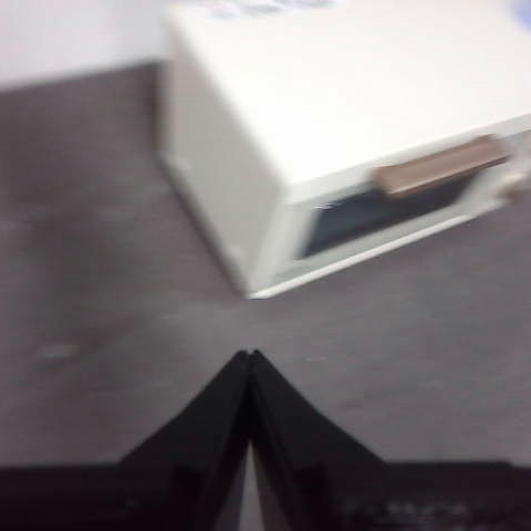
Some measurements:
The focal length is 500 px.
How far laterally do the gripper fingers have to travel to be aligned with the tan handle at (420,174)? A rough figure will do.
right by 0.14 metres

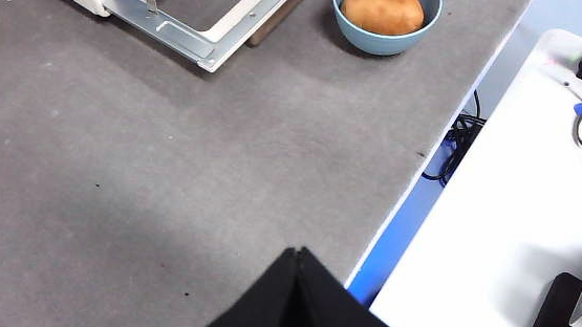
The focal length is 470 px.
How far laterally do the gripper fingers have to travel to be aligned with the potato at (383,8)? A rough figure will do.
right by 0.09 metres

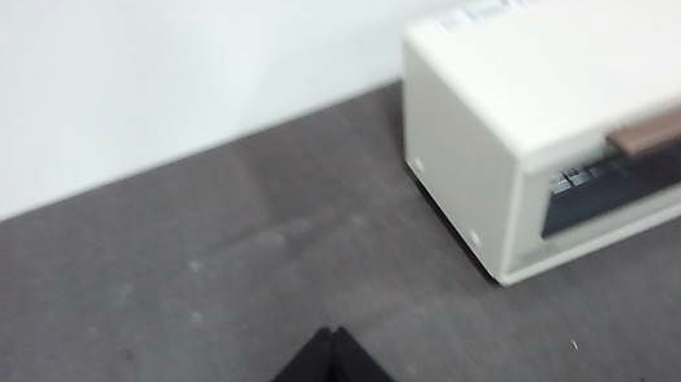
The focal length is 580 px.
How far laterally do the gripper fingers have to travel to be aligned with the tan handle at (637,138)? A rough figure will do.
right by 0.24 metres

